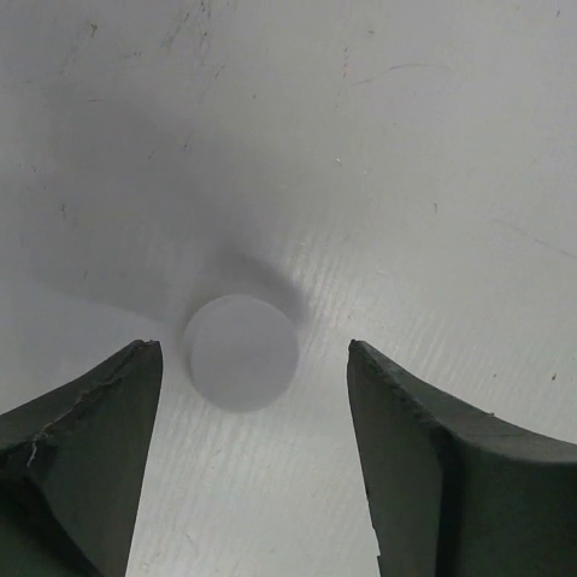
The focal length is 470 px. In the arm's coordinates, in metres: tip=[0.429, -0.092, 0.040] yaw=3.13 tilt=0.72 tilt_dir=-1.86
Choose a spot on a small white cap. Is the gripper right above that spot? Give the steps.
Small white cap: at (242, 347)
Going straight down, the gripper lands at: (239, 332)
Error right in the picture ~ 0.001 m
Error up in the picture ~ -0.006 m
Picture right, in the arm's axes = (cos(yaw), sin(yaw)) = (cos(3.13), sin(3.13)) = (-1.000, 0.012)
Picture up, in the arm's axes = (-sin(yaw), cos(yaw)) = (-0.012, -1.000)
Move = error right * picture right + error up * picture up = 0.001 * (-1.000, 0.012) + (-0.006) * (-0.012, -1.000) = (-0.001, 0.006) m
New position = tip + move = (0.429, -0.092) + (-0.001, 0.006) = (0.428, -0.086) m
Distance to move = sqrt((-0.001)**2 + 0.006**2) = 0.006 m
Lined up (within 0.02 m)? 0.006 < 0.02, so yes
